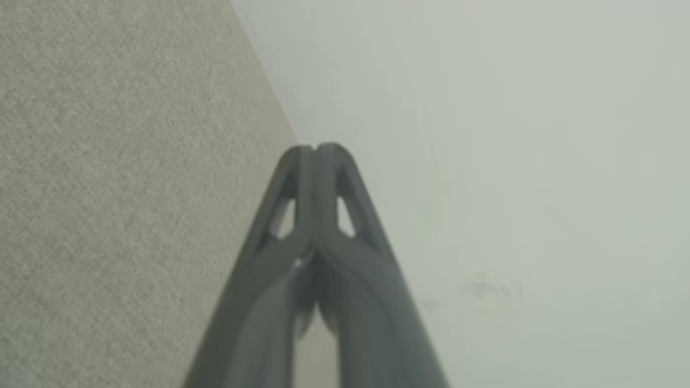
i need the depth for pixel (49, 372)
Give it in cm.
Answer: Approximately 19 centimeters.
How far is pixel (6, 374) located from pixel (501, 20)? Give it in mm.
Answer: Approximately 591 millimeters.
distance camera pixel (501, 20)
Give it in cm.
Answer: Approximately 63 centimeters.
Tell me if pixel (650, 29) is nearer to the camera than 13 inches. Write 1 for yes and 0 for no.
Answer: 0
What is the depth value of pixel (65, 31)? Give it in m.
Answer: Approximately 0.22 meters.
